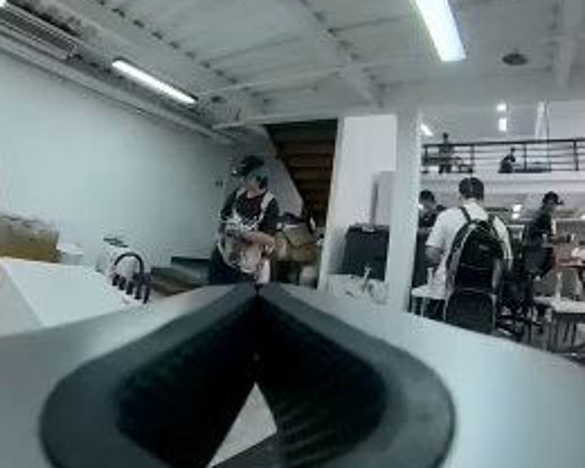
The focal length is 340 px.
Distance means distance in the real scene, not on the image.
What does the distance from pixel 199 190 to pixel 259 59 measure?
2.892 metres

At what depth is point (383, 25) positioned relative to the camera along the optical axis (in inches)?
91.00

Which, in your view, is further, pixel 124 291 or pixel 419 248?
pixel 419 248

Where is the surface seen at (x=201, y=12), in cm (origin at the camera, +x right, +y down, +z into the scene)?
(-77.3, -183.9, 238.5)

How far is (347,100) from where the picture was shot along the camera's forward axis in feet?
11.927

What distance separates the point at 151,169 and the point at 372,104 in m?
3.344

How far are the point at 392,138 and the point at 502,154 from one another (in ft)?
11.836

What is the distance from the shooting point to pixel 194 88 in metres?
3.672

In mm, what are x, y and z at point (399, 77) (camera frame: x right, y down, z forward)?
(1136, -1543, 3169)

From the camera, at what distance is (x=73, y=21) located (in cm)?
262.3

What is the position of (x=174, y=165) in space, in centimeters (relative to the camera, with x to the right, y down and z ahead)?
(-185.8, -101.7, 509.1)

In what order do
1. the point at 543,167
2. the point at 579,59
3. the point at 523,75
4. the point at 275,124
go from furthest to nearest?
the point at 543,167, the point at 275,124, the point at 523,75, the point at 579,59

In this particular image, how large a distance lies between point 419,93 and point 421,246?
1571 millimetres

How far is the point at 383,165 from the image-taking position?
4775 mm

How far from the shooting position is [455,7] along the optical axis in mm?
1959

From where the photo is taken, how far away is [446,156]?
23.967 feet

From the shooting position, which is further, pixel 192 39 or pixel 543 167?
pixel 543 167

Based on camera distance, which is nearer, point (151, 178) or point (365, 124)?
point (365, 124)

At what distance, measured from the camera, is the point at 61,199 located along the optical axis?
3.883 metres

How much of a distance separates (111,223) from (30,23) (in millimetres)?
2842

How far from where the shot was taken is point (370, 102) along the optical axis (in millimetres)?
3372

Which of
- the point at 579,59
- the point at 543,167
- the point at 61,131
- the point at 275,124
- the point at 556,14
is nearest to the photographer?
the point at 556,14

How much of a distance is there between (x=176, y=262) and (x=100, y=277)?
9.698 ft
